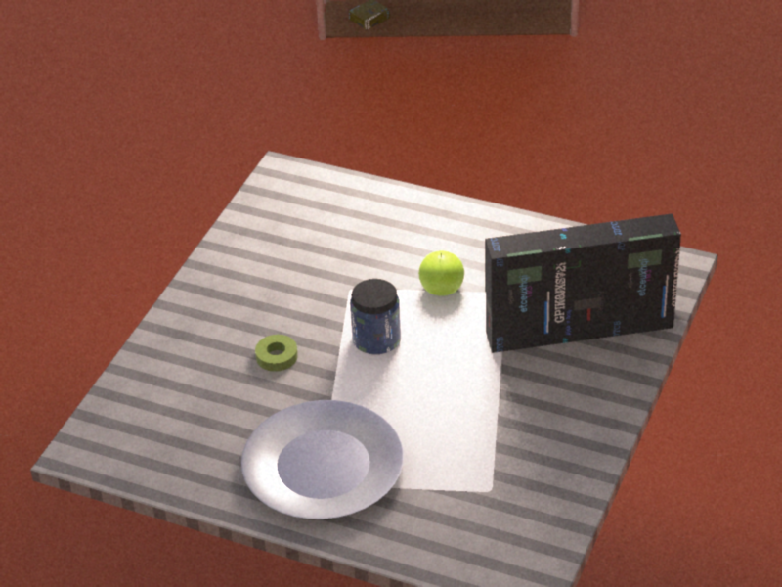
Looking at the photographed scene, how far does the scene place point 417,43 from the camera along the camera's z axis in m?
5.149

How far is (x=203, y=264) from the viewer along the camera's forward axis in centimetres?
341.2

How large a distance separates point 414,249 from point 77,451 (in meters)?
0.720

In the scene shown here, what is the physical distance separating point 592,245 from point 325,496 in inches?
23.15

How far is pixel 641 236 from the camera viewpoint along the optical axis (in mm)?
3104

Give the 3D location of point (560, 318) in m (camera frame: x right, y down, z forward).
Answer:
(0.281, 0.041, 3.185)

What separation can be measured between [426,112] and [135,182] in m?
0.764

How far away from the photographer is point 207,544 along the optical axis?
3.864 meters

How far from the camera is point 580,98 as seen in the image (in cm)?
493.8

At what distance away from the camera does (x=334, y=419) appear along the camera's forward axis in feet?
10.168

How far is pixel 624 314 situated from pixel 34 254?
183.4 centimetres

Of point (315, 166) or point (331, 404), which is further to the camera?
point (315, 166)

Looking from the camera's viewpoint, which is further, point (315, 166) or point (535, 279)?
point (315, 166)

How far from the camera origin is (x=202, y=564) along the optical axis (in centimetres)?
382.7

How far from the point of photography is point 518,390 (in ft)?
10.322

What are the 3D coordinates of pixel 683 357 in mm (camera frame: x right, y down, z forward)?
(640, 140, 4213)

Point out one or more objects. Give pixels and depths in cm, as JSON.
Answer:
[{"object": "jar", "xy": [375, 316], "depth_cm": 316.0}]

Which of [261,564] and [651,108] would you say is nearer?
[261,564]
